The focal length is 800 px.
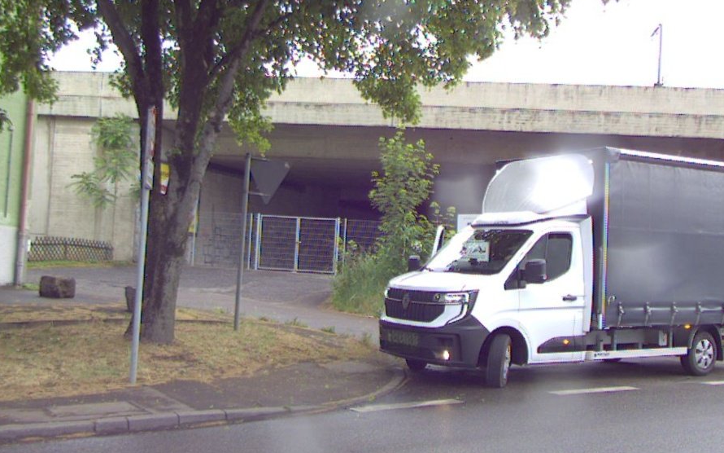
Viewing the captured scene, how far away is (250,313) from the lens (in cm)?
1532

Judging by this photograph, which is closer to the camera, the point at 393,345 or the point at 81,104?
the point at 393,345

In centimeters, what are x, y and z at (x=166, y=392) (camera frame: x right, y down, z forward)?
(-213, 172, 851)

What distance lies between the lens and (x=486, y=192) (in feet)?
41.4

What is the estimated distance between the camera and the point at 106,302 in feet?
47.7

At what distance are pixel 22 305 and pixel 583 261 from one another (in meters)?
8.95

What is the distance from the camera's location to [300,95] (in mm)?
31003

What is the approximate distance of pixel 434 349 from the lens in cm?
1053

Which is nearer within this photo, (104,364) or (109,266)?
(104,364)

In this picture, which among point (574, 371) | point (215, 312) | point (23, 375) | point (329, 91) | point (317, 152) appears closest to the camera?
point (23, 375)

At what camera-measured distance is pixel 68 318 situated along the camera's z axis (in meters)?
12.0

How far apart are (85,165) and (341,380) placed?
974 inches

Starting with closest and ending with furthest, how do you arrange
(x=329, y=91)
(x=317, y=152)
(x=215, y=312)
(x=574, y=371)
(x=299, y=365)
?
1. (x=299, y=365)
2. (x=574, y=371)
3. (x=215, y=312)
4. (x=329, y=91)
5. (x=317, y=152)

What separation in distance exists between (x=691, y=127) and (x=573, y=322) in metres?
20.9

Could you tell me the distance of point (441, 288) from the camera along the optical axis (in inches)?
421

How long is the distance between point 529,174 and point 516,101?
18820 millimetres

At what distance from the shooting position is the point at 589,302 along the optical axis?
11614 mm

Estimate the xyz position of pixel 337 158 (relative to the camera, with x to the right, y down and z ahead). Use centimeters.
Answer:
(-113, -285, 3540)

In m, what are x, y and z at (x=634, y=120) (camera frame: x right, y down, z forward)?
(9.87, -3.66, 29.98)

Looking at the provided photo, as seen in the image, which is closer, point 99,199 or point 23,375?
point 23,375

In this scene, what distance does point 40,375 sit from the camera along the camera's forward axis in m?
9.09

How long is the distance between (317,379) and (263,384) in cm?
80

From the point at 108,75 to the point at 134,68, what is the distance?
3.55m
